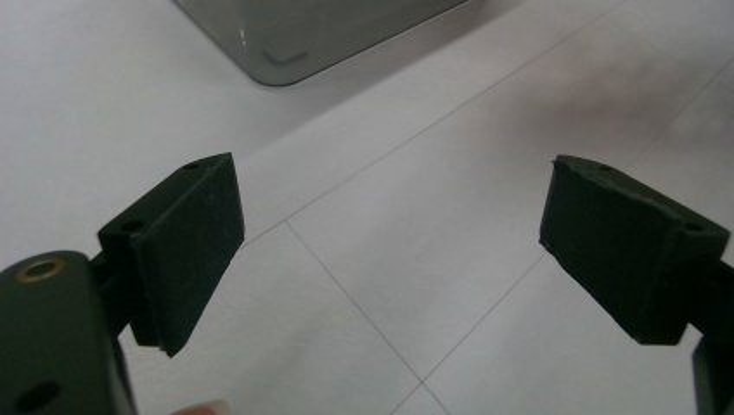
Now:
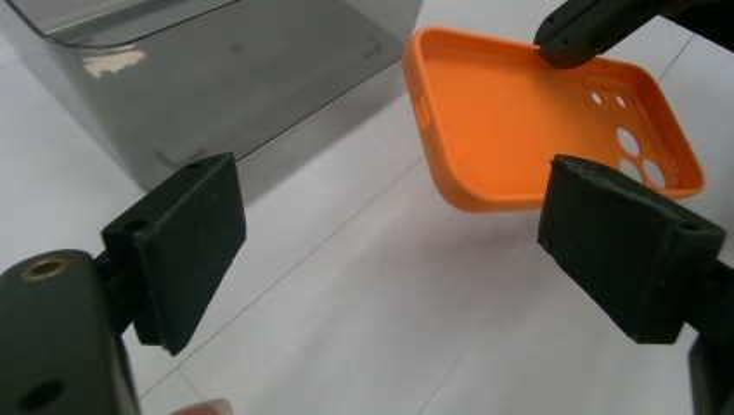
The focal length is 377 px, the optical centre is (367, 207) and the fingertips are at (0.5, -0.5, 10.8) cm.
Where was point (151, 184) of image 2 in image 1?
[261, 77]
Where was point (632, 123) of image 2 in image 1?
out of view
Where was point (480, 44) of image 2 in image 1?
out of view
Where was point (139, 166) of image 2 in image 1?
[248, 63]
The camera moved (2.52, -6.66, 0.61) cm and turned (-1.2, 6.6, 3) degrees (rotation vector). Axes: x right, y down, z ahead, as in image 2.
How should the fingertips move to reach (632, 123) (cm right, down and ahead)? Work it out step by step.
Match in image 1: out of view, so can't triangulate
Depth by eye ~ 19.4 cm
Right of the camera ~ 13.8 cm
Down from the camera ~ -4.4 cm
From the fingertips = (right, down, depth) - fingertips = (13.8, -4.4, 19.4) - (0.5, -0.5, 10.8) = (13.3, -3.9, 8.6) cm
Between the fingers? no
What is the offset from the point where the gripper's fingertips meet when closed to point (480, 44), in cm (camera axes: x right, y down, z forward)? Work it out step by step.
Match in image 1: out of view, so can't triangulate
Depth by eye ~ 15.7 cm
Right of the camera = (x - centre x) * depth / focal length = (480 - 367) * 15.7 / 377 = 4.7 cm
Down from the camera = (y - centre y) * depth / focal length = (44 - 207) * 15.7 / 377 = -6.8 cm
From the fingertips = (right, down, depth) - fingertips = (4.7, -6.8, 15.7) - (0.5, -0.5, 10.8) = (4.2, -6.3, 4.9) cm
Between the fingers? no
